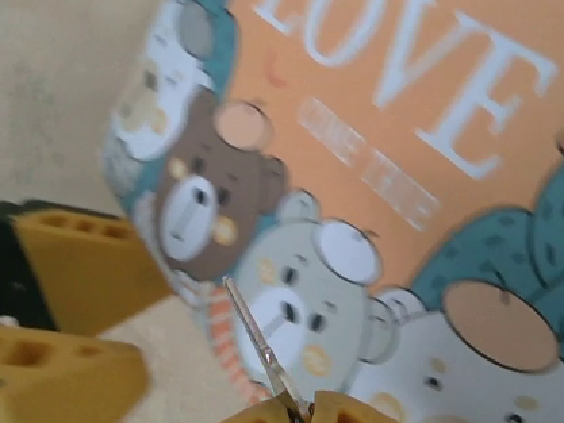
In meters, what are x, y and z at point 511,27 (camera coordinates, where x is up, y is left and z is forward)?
(0.034, -0.042, 0.097)

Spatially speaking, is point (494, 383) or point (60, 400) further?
point (60, 400)

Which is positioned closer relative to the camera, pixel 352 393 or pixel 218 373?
pixel 352 393

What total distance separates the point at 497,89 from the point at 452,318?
4.3 centimetres

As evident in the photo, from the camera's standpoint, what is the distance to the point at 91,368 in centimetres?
13.4

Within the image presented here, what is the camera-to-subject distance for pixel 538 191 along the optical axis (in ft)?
0.298

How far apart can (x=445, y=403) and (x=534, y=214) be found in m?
0.039

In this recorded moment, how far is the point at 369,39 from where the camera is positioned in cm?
12.0

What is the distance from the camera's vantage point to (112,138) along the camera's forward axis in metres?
0.195

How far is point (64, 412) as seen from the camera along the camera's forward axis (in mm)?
130

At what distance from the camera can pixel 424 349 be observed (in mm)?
102

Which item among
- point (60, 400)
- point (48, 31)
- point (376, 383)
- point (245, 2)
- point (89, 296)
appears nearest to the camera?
point (376, 383)

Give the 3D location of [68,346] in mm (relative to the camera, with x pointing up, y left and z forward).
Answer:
(-36, 56, 140)

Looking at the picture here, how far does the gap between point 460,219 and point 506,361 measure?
27 millimetres

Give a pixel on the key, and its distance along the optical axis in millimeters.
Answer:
[257,341], 107 millimeters

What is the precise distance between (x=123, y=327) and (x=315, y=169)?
8.88 inches

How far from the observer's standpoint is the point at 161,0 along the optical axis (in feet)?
1.060

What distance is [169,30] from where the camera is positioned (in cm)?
17.7
